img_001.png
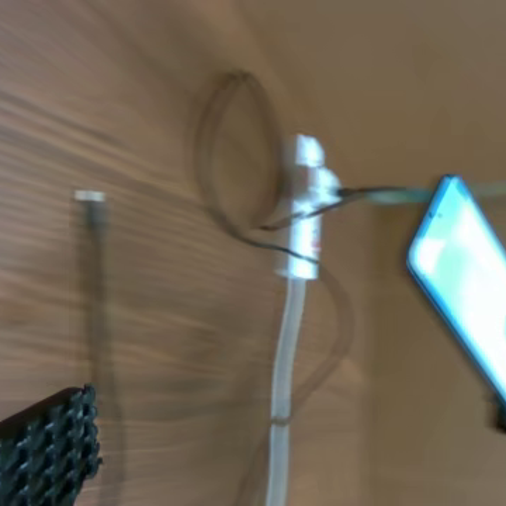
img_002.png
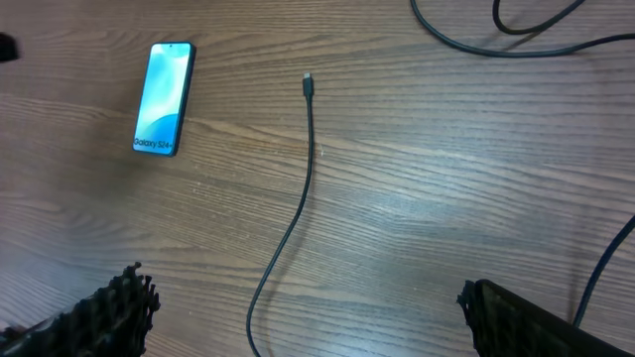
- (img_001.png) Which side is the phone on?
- right
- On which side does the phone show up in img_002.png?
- left
